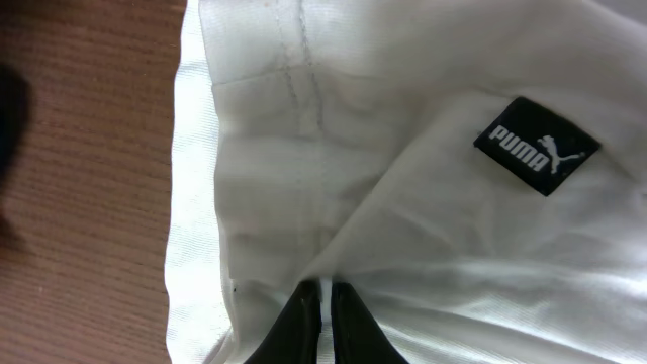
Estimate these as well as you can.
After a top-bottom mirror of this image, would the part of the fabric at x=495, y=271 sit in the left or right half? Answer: Right.
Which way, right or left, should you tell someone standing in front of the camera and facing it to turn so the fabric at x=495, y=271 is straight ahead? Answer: Left.
